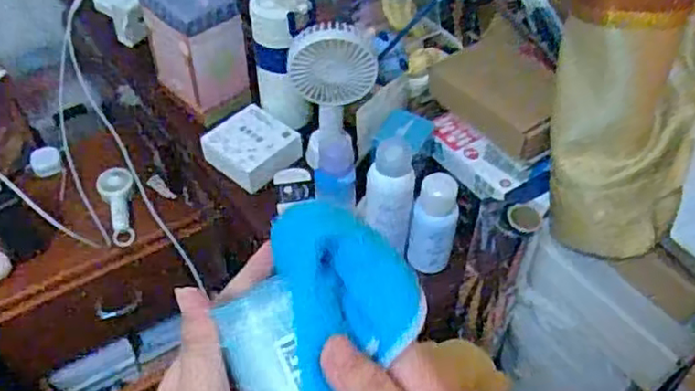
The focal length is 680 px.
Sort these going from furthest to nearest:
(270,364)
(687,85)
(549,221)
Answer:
(549,221)
(687,85)
(270,364)

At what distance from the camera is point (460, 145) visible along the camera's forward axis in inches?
31.27

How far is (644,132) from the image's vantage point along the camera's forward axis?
0.68 meters

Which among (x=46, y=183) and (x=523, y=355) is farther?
(x=46, y=183)

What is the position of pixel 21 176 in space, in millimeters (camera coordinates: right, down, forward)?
(-574, -33, 1193)

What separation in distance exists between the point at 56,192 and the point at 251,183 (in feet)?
1.76

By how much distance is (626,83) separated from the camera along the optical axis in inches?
25.39

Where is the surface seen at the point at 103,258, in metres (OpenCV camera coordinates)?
(-0.412, 0.107, 1.145)

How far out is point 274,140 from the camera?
873mm

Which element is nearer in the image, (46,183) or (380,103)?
(380,103)

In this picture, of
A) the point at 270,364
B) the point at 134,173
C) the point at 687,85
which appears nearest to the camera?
the point at 270,364

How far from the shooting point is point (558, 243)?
0.76 meters

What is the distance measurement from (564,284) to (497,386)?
14.0cm

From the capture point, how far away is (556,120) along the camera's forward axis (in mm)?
688

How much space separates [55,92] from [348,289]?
110.1cm

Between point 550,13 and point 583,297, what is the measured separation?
348 mm

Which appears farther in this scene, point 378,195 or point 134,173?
point 134,173

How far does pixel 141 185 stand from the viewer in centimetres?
117.0

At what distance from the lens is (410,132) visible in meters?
0.78

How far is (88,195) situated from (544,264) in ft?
2.63

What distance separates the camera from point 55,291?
1128 mm

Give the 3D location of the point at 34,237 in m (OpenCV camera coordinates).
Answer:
(-0.512, 0.070, 1.108)

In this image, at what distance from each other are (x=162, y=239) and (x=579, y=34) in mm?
794
